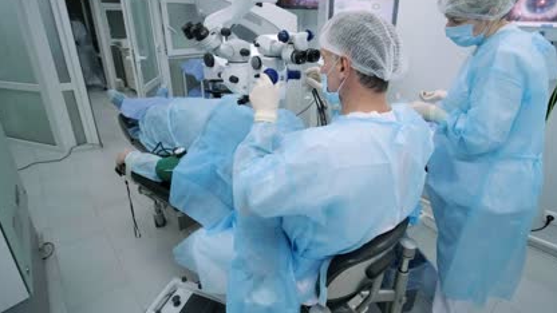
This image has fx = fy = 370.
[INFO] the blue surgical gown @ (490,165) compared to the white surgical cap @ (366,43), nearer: white surgical cap
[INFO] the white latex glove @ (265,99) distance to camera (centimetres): 115
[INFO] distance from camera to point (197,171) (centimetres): 148
